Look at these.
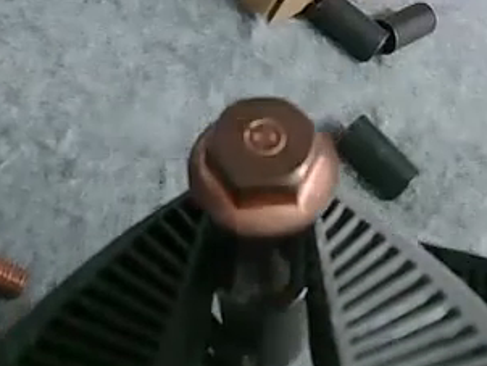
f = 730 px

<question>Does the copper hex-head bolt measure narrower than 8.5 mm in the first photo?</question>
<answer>No.</answer>
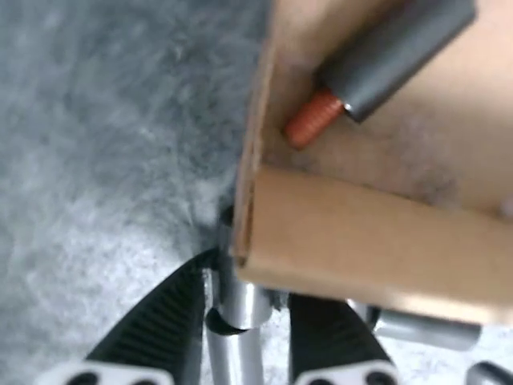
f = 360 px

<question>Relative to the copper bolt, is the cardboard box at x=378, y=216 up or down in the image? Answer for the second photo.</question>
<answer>Down.</answer>
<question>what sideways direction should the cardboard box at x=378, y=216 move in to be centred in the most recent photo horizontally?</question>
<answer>Left.</answer>
